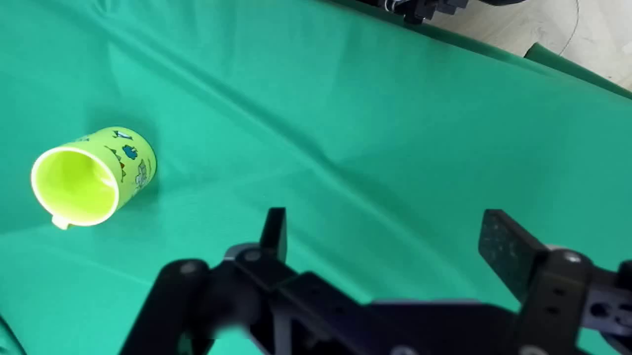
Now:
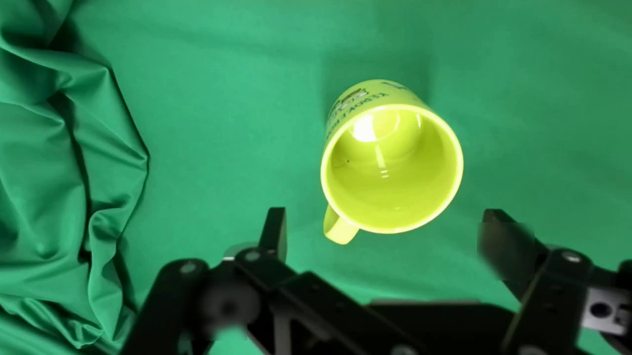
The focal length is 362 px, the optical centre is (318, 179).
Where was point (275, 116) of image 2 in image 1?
[50, 136]
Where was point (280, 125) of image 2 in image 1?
[54, 143]
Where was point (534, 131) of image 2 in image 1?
[225, 180]
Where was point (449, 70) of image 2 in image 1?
[168, 131]
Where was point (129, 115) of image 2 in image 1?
out of view
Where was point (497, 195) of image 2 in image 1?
[205, 218]
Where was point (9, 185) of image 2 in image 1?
out of view
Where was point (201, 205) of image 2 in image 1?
out of view
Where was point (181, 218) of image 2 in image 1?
out of view
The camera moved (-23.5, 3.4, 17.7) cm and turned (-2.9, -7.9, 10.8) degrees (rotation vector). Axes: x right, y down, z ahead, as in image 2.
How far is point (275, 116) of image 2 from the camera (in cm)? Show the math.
Match in image 1: (50, 136)
Lens distortion: small
Without the rotation = (50, 136) rotated by (2.9, 7.9, -10.8) degrees = (115, 164)
Parallax in x = 115 - 275 = -160 px
Pixels from centre = 115 - 318 = -203 px
Depth = (focal length * move right - pixels from centre * move ahead) / parallax = (362 * (-23.5) - (-203) * 17.7) / (-160) = (-8507 - (-3593.1)) / (-160) = -4913.9 / (-160) = 30.7 cm
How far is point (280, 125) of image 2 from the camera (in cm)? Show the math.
Match in image 1: (54, 143)
Lens distortion: small
Without the rotation = (54, 143) rotated by (2.9, 7.9, -10.8) degrees = (120, 170)
Parallax in x = 120 - 280 = -160 px
Pixels from centre = 120 - 318 = -198 px
Depth = (focal length * move right - pixels from centre * move ahead) / parallax = (362 * (-23.5) - (-198) * 17.7) / (-160) = (-8507 - (-3504.6)) / (-160) = -5002.4 / (-160) = 31.3 cm
